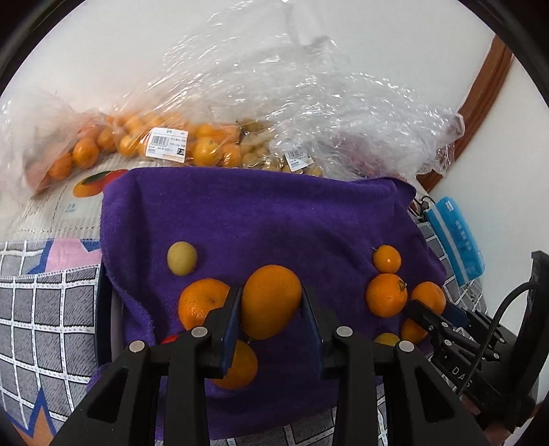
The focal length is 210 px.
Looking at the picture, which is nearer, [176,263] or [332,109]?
[176,263]

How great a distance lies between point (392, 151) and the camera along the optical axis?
23.0 centimetres

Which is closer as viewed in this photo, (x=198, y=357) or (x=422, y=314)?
(x=198, y=357)

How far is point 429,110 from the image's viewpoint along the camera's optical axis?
0.435ft

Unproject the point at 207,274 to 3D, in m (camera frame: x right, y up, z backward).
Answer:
(-0.049, -0.028, -0.159)

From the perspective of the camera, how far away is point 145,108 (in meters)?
0.185

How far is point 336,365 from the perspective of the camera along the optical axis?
6.3 cm

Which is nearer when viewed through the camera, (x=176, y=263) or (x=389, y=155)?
(x=176, y=263)

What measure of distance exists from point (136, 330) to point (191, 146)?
0.618ft

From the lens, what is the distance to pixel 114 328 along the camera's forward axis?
10.1cm

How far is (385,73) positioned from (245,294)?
265 millimetres

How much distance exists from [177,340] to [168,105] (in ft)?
0.795

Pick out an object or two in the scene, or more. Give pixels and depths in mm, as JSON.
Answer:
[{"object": "purple towel", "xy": [260, 219], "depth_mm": 205}, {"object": "large oval orange", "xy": [271, 300], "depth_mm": 100}, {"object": "yellow-green fruit", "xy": [182, 257], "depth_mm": 140}]

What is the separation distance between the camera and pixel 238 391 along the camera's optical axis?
0.115 m

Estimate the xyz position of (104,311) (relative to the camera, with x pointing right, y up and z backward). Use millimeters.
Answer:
(-105, -46, -96)

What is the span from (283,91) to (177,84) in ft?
0.417

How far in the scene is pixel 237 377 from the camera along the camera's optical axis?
10.1 centimetres

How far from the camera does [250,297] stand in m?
0.101
